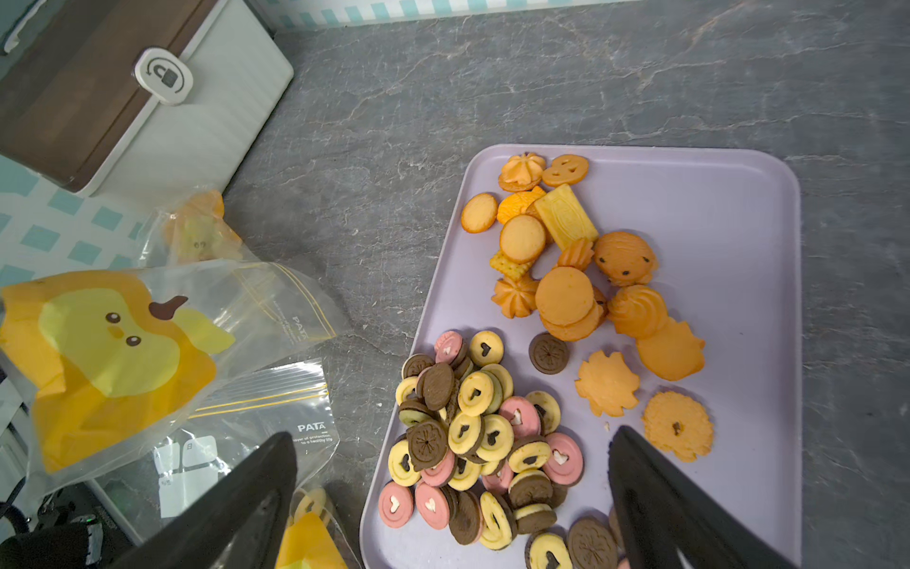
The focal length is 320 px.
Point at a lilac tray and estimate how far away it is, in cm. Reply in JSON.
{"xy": [712, 204], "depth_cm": 26.6}
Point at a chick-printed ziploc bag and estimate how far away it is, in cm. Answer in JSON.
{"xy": [121, 344], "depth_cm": 19.8}
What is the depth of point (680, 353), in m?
0.225
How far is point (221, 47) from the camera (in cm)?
43.3
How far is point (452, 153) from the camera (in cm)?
38.0
